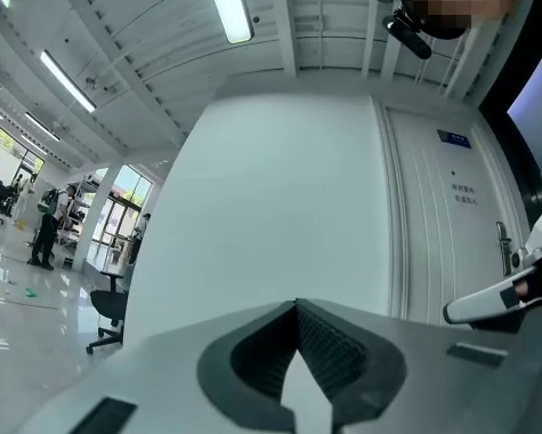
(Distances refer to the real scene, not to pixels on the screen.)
the spot at (350,146) to the spot at (357,69) dist ... 1182 millimeters
closer: the spot at (166,131) or the spot at (275,243) ... the spot at (275,243)
measured depth of the spot at (357,69) ... 1295 millimeters
the spot at (164,280) distance from the spot at (275,243) ... 720 millimeters
d(the spot at (166,131), the spot at (242,200)) ... 2533 millimeters
